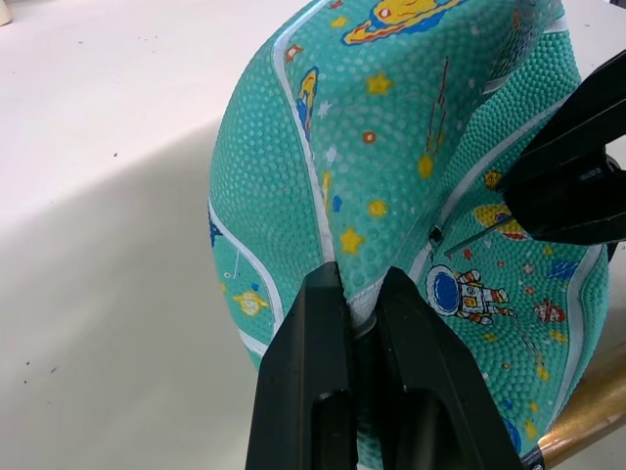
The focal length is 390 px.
1. Pixel (96, 344) is how far from the camera? Use centimeters. No need to be exact. Answer in JSON.
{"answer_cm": 19}
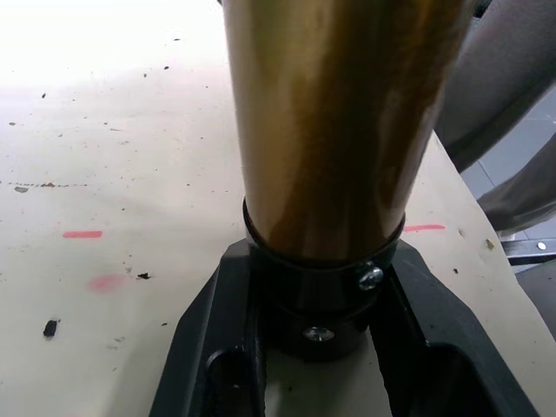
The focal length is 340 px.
2. Pixel (162, 318) is how far from the camera? Use centimeters. No need to be exact. Answer in JSON.
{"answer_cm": 9}
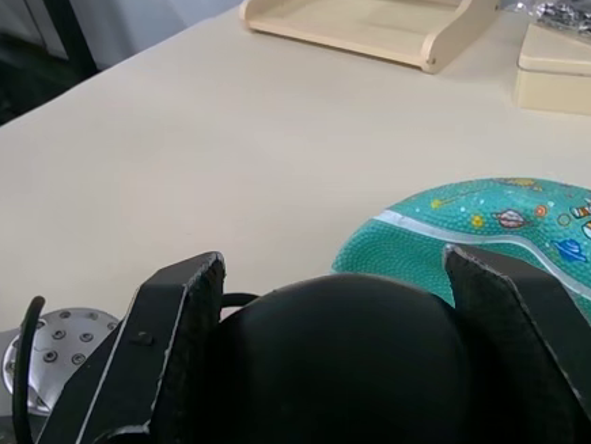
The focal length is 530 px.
3. Pixel (511, 279) is how far from the camera? Use centimeters. No need to be exact. Answer in JSON.
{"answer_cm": 7}
